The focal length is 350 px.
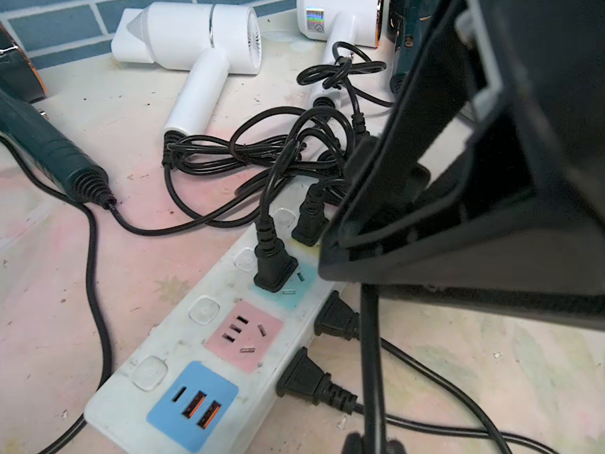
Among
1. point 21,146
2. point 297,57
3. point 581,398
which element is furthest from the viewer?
point 297,57

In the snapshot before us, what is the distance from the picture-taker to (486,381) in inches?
8.24

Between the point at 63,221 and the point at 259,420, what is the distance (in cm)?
22.6

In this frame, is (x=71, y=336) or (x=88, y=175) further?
(x=88, y=175)

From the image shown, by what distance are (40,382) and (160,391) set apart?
0.092 metres

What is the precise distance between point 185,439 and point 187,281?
0.112 m

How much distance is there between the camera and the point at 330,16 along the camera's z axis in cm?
46.0

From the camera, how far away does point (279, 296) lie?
22.5 cm

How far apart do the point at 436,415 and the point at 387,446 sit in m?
0.147

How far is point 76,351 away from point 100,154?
181 millimetres

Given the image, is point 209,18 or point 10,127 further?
point 209,18

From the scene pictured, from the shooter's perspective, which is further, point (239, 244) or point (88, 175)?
point (88, 175)

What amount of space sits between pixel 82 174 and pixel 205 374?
7.71 inches

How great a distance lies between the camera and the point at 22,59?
39.1 centimetres

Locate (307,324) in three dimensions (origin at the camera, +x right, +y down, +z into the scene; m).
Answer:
(0.004, 0.055, 0.213)

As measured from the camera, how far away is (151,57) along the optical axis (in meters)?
0.442

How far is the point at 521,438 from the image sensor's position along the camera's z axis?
0.185 m

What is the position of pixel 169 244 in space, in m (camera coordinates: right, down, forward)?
(-0.098, 0.013, 0.296)

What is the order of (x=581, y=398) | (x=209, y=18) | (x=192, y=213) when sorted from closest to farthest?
(x=581, y=398), (x=192, y=213), (x=209, y=18)

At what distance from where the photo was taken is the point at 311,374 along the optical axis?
0.673ft

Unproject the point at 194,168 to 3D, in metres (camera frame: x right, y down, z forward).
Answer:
(-0.092, -0.048, 0.338)

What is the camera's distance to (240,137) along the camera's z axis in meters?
0.370

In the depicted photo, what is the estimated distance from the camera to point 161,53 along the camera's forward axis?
0.433m
